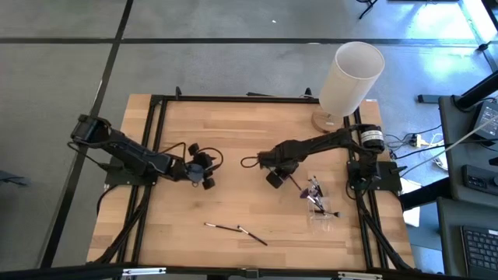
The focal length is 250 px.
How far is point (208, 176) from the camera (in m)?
0.946
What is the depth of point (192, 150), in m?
0.967
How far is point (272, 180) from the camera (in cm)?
95.7
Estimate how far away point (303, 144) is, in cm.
78.4
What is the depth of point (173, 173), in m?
0.838
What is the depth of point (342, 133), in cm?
70.5
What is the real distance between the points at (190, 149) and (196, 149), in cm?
3.6
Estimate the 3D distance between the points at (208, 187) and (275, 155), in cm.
28.5
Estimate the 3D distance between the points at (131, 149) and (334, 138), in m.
0.603
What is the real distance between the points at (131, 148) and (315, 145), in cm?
55.4
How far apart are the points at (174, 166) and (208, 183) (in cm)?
15.4
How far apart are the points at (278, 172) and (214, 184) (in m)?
0.253
